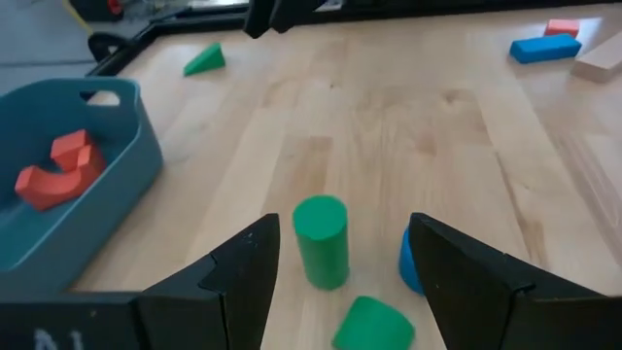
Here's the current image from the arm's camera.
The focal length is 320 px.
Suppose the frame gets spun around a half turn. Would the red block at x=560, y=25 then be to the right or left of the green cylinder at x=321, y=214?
left
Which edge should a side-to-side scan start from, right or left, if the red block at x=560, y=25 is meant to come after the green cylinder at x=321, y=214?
left
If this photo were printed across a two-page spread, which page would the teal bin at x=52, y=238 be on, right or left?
left
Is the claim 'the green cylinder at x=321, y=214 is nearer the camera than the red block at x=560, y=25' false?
no
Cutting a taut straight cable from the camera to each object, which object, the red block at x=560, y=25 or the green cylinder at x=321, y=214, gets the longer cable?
the red block
